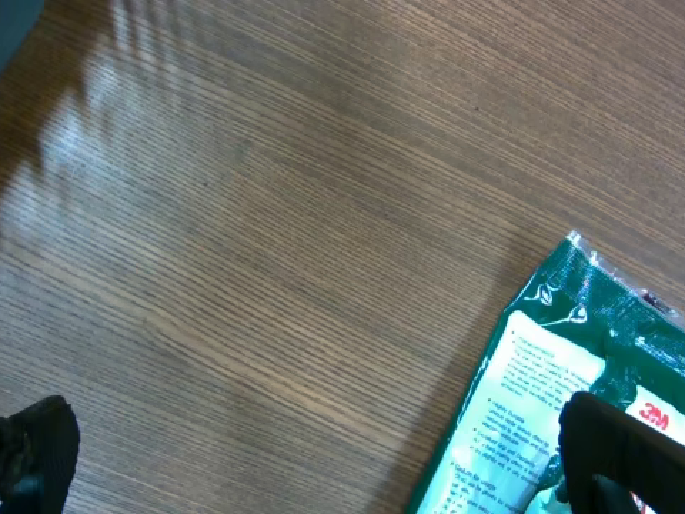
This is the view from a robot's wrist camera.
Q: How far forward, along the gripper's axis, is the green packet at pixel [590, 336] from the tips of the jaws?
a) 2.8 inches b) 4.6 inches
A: b
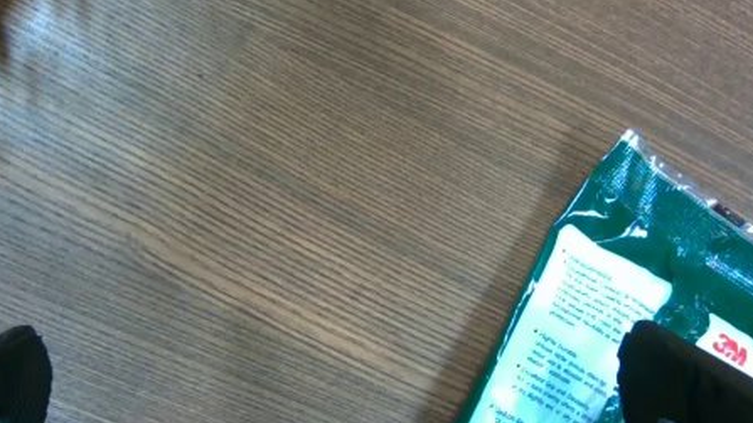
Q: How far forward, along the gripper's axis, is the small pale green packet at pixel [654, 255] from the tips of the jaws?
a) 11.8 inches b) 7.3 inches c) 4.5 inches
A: c
